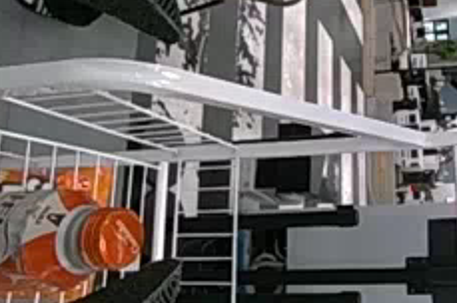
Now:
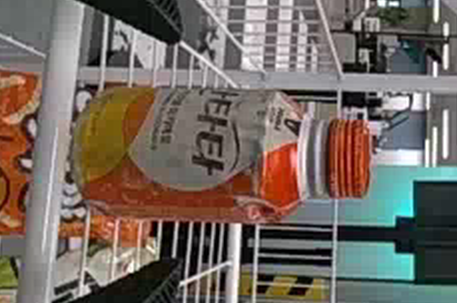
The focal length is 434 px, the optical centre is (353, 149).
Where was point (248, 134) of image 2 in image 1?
[18, 227]
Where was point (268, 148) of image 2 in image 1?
[30, 236]
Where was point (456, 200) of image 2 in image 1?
out of view
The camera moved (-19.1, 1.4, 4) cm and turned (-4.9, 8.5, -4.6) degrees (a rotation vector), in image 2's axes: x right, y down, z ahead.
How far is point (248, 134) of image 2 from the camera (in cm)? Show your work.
In image 1: (18, 227)
Lens distortion: too large to triangulate
Estimated depth ≈ 18.4 cm
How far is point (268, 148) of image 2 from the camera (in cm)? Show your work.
In image 1: (30, 236)
Lens distortion: small
With the camera's turn undone = (30, 236) rotated by (4.9, -8.5, 4.6) degrees = (-84, 175)
Parallax in x = -84 − 268 = -352 px
Pixels from centre = -84 − 353 = -437 px
Depth = (focal length × move right − pixels from centre × move ahead) / parallax = (434 × (-19.1) − (-437) × 4) / (-352) = (-8289.4 − (-1748)) / (-352) = -6541.4 / (-352) = 18.6 cm
